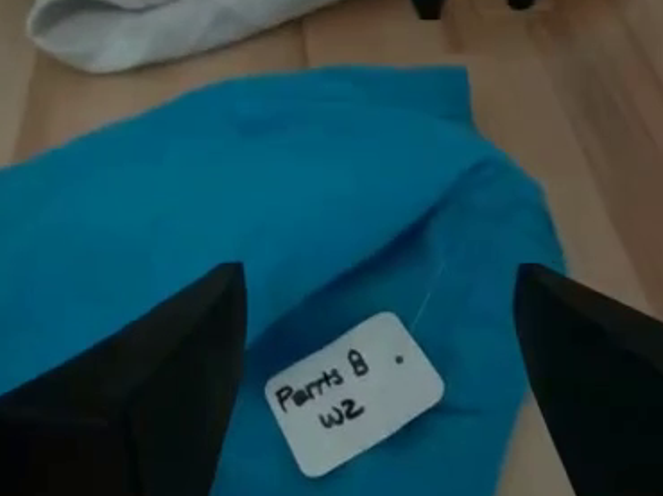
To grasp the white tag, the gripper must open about 3 centimetres.
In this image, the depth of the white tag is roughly 18 centimetres.
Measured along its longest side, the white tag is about 5 centimetres.
